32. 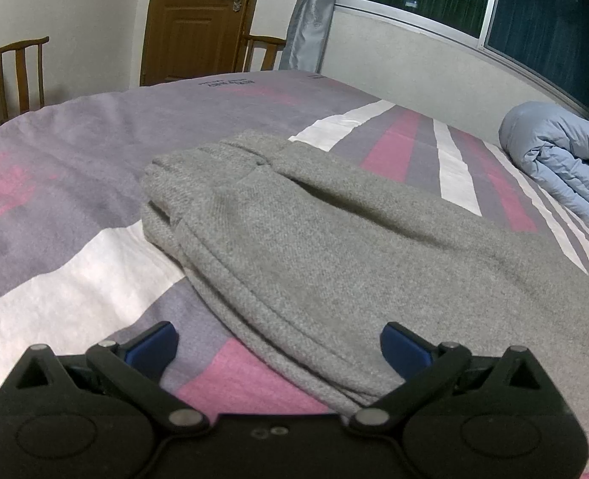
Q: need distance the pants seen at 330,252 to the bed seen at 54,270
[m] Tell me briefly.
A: Roughly 0.152 meters in a straight line.
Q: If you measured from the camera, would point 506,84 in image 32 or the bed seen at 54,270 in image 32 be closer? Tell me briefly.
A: Looks like the bed seen at 54,270 in image 32.
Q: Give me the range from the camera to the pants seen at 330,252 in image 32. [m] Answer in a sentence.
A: It's 0.175 meters away.
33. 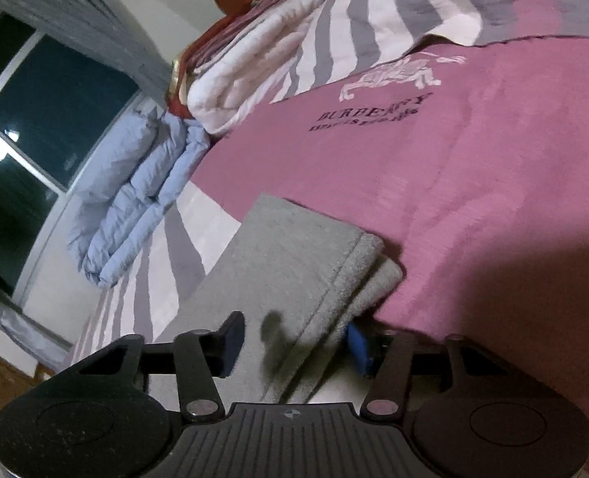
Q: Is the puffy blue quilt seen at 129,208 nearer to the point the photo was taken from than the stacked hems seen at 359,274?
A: no
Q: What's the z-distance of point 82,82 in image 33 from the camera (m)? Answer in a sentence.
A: I'd say 1.268 meters.
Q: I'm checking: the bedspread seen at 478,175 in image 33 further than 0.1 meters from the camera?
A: yes
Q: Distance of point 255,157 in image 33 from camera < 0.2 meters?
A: no
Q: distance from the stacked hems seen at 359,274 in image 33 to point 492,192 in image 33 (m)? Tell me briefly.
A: approx 0.075 meters
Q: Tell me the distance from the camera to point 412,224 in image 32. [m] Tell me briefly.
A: About 0.206 meters from the camera.
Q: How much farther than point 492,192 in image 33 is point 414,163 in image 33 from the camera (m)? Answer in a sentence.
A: Point 414,163 in image 33 sits 0.049 meters further back.
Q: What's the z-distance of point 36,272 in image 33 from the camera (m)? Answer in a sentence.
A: Its depth is about 1.324 meters.
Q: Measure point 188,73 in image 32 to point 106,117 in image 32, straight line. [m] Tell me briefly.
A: Approximately 1.677 meters.
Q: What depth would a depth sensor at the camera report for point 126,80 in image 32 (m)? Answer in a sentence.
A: I'd estimate 1.760 meters.
